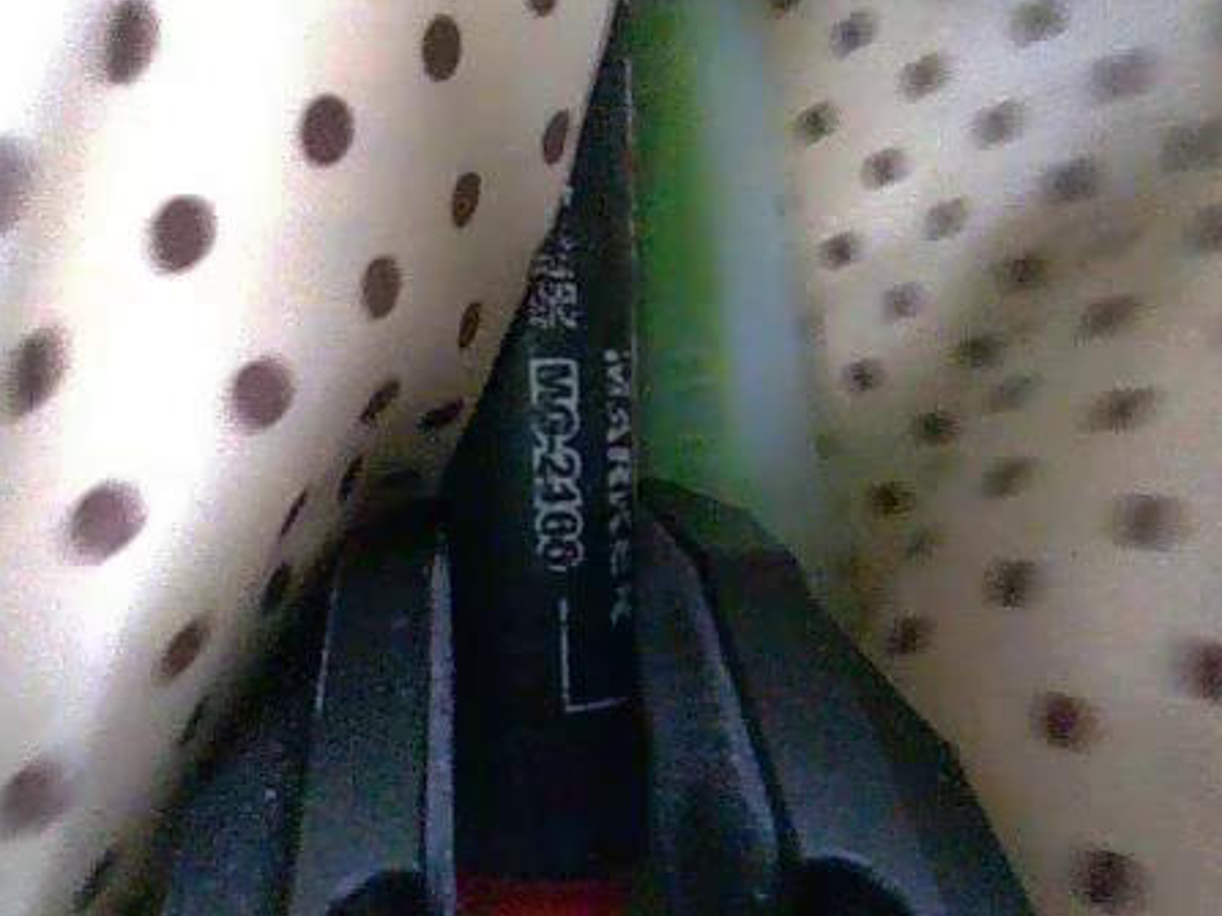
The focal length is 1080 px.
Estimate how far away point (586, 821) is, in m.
0.09
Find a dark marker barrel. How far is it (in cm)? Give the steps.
Position in the image: (539, 488)
Opposite edges: (448, 485), (631, 481)
Apparent size = sqrt((631 - 448)**2 + (485 - 481)**2) = 183 px
Actual size ~ 1.5 cm
Distance = focal length * actual size / apparent size = 1080 * 1.5 / 183 = 8.9 cm
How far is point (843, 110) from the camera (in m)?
0.12
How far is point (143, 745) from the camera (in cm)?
6.8
